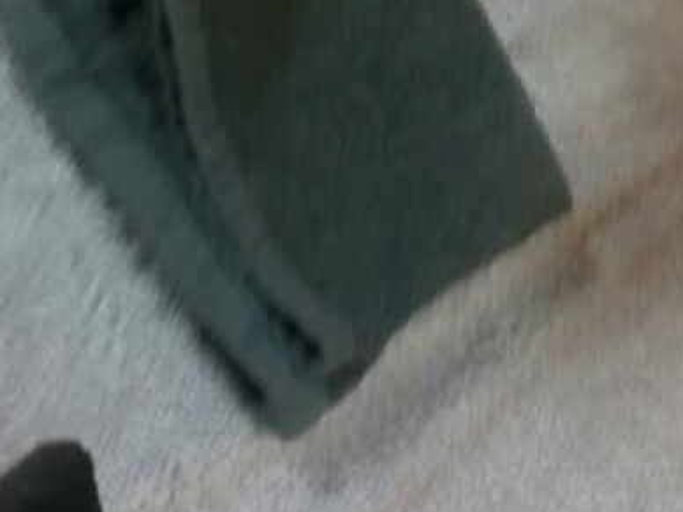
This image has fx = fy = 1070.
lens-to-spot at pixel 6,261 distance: 26 cm
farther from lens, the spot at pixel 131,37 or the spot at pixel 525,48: the spot at pixel 525,48
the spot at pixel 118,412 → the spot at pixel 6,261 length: 4 cm
